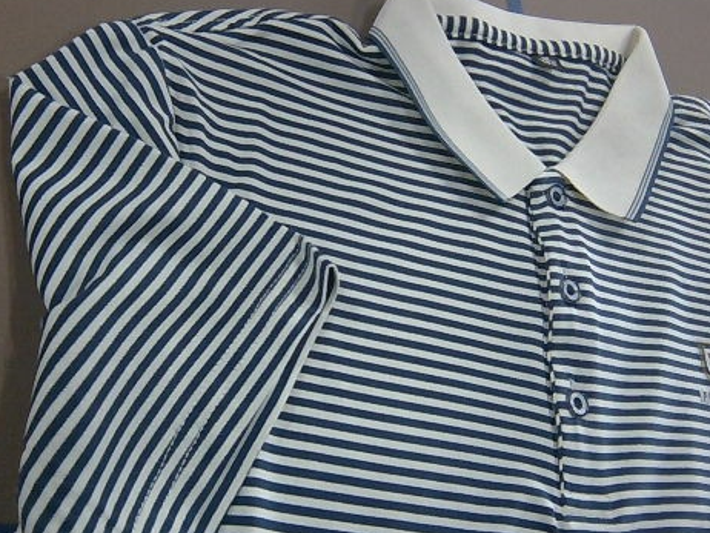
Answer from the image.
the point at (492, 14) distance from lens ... 373 mm
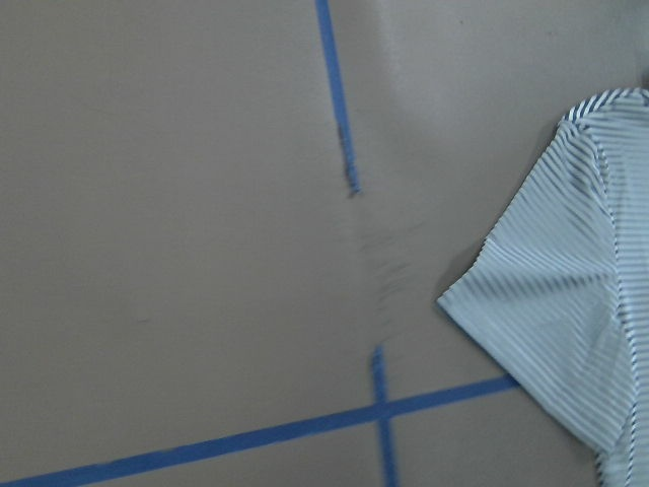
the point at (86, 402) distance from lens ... 268 mm
